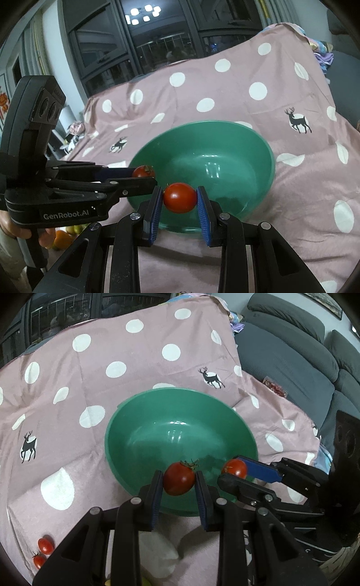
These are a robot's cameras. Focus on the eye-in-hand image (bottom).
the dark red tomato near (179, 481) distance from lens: 106 mm
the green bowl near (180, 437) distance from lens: 264 mm
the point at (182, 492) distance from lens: 110 mm
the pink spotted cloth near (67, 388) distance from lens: 297 mm
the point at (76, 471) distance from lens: 161 mm
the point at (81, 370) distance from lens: 314 mm
